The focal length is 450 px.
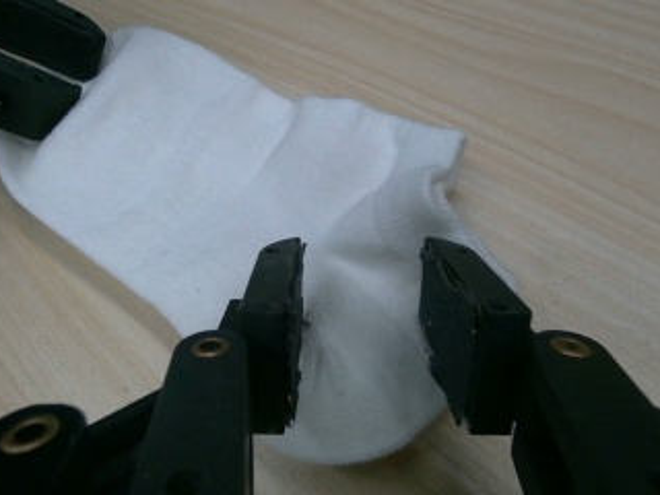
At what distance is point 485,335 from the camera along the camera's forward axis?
69 millimetres

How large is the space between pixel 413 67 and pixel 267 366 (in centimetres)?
12.9

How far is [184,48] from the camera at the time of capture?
161mm

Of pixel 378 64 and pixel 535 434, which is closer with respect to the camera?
pixel 535 434

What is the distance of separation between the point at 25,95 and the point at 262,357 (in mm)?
125

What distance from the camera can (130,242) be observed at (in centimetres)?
12.4

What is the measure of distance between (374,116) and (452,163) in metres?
0.027

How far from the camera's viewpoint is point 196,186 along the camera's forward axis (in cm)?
13.2

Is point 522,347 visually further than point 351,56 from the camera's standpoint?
No

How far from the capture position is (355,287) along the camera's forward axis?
3.95 inches

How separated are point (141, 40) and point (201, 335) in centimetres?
13.7

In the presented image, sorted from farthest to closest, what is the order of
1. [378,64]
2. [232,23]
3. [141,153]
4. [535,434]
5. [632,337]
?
[232,23], [378,64], [141,153], [632,337], [535,434]

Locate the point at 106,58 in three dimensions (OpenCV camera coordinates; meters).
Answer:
(-0.087, -0.074, 0.172)

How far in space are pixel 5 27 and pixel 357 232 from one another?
155 millimetres

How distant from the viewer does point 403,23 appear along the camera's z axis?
0.568 ft

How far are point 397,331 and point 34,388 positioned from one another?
0.100 m

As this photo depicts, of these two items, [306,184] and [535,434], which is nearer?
[535,434]

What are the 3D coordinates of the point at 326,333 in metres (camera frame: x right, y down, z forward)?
(-0.001, 0.018, 0.096)

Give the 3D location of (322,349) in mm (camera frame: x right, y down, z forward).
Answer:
(-2, 22, 95)

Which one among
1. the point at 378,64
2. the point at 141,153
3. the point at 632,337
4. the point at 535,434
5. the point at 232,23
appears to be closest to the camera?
the point at 535,434

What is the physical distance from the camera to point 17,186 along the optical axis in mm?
140

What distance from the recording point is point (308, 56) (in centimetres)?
17.1

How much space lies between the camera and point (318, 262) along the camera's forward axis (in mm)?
106
